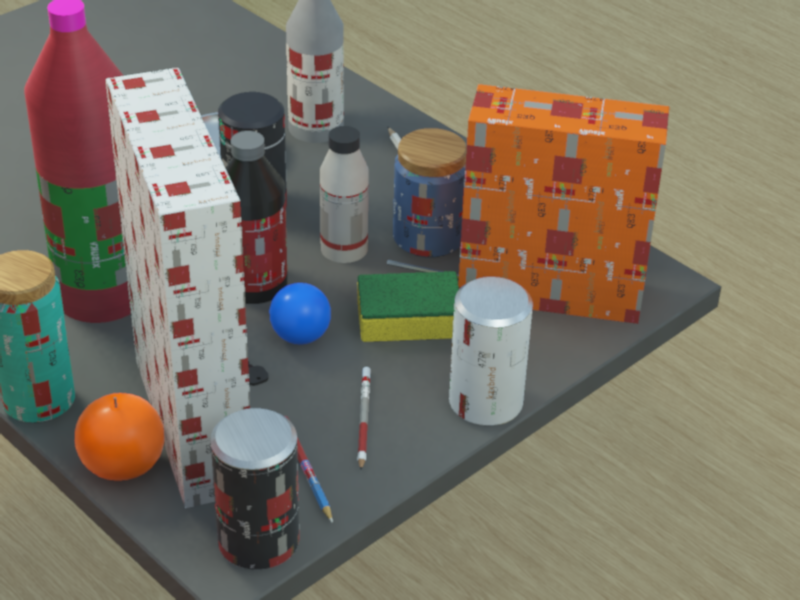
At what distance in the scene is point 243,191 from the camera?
144.8 cm

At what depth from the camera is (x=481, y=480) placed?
240.9cm

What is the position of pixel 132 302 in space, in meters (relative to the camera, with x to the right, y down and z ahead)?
(-0.235, 0.002, 1.391)

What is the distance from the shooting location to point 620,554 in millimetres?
2300

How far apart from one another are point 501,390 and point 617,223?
20.0 centimetres

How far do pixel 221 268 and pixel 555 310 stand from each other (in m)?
0.449

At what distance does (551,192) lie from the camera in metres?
1.437

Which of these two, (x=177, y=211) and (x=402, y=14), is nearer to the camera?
(x=177, y=211)

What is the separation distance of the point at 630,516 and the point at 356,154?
1.036m

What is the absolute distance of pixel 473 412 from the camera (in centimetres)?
138.8

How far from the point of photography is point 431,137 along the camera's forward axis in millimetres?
1551

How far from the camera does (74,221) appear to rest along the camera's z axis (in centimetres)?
142.2

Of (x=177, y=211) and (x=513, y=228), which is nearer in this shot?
(x=177, y=211)

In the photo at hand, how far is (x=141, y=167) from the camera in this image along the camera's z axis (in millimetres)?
1168

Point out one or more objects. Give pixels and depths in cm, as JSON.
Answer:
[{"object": "can", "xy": [256, 488], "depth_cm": 120.1}, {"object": "jar", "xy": [429, 192], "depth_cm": 152.9}]

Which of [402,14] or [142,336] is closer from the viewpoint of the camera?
[142,336]

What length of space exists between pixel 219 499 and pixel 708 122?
2.180 metres

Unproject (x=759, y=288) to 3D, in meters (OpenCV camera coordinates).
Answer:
(0.633, -0.020, 2.789)
